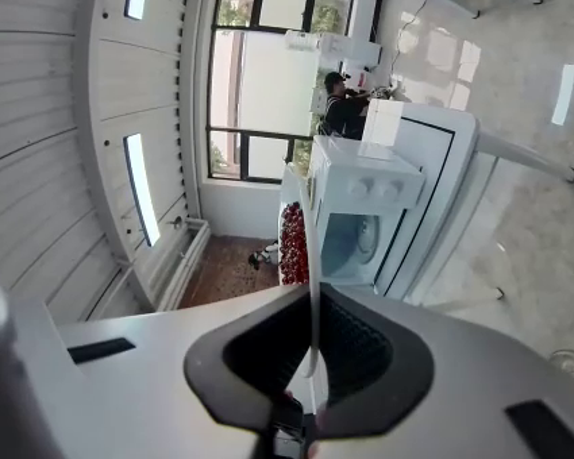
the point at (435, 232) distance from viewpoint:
42.2 centimeters.
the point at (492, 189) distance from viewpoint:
79.9 centimeters.
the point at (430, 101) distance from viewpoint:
124.0 centimeters.
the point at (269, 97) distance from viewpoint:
302.2 centimeters.
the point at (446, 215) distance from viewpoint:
39.8 centimeters.
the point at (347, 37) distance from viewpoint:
188.1 centimeters.
